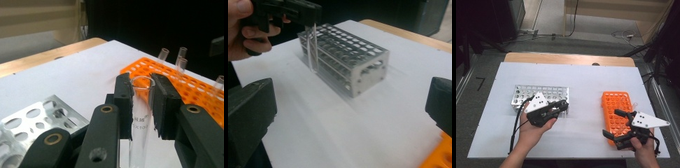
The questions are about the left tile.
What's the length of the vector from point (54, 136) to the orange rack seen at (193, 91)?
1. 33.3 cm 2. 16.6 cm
1
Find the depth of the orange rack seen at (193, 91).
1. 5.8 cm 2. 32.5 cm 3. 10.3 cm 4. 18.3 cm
2
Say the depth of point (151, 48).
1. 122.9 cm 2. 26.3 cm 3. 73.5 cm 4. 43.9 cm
1
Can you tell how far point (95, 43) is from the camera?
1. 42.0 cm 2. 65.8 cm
2
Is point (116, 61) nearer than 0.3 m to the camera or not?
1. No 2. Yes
1
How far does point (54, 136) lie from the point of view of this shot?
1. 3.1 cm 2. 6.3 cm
2
